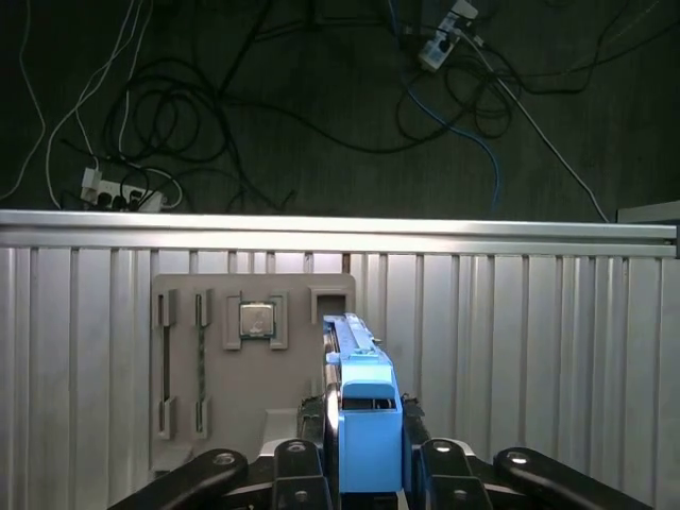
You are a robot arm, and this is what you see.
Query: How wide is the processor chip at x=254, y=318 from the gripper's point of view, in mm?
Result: 34 mm
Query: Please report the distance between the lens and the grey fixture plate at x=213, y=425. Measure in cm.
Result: 42.9 cm
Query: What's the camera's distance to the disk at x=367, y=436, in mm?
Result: 130 mm
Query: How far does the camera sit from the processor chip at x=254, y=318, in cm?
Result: 41.9 cm
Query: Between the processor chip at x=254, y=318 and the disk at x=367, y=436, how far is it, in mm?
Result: 303 mm
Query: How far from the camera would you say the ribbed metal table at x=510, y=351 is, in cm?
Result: 46.0 cm
